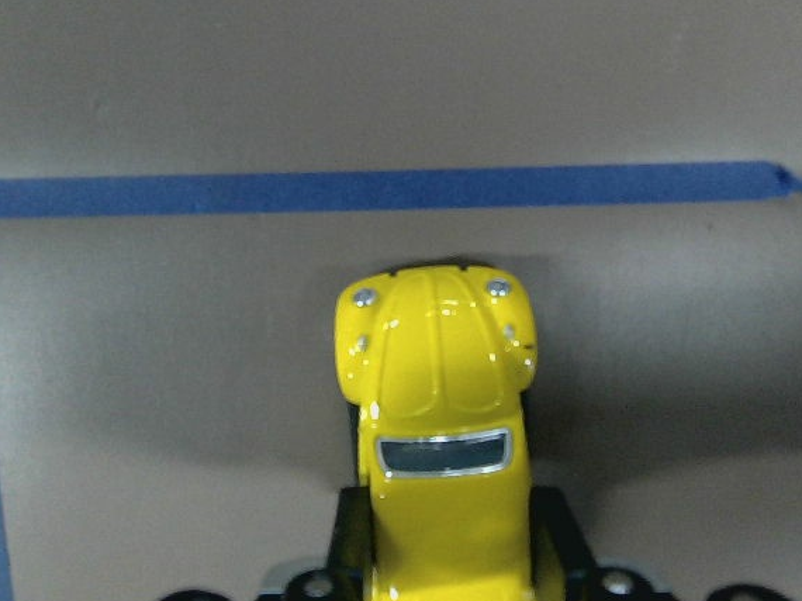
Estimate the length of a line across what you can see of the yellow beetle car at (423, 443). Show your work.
Real size ≈ 3.9 cm
Edges: (358, 443), (525, 443)
Size in the image = 525 − 358 = 167 px
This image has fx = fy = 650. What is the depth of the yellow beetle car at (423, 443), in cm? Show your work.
Depth = focal length × real size ÷ size in the image = 650 × 3.9 ÷ 167 = 15.2 cm
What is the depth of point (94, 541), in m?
0.183
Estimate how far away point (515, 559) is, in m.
0.147
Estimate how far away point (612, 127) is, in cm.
16.7
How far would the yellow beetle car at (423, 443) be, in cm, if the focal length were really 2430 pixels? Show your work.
Depth = focal length × real size ÷ size in the image = 2430 × 3.9 ÷ 167 = 56.7 cm
